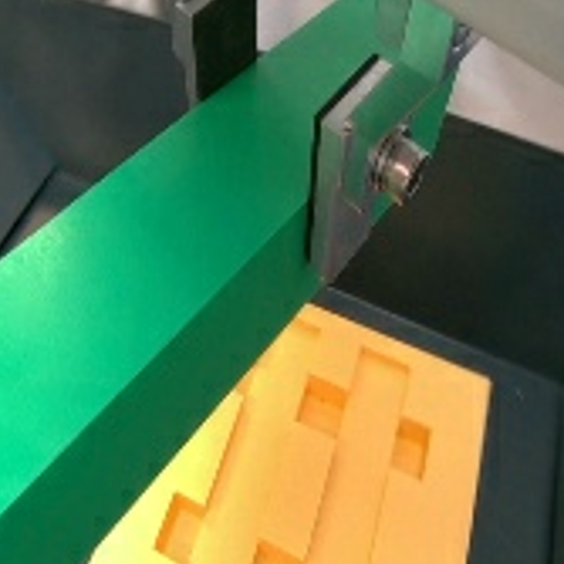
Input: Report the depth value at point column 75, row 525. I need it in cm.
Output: 9.6 cm
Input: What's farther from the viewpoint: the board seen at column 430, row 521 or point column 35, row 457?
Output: the board seen at column 430, row 521
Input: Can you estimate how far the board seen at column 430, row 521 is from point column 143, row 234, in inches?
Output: 12.2 in
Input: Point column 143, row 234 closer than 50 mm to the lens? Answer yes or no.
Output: no
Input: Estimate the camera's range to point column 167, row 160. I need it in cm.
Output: 12.4 cm
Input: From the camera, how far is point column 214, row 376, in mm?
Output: 120 mm
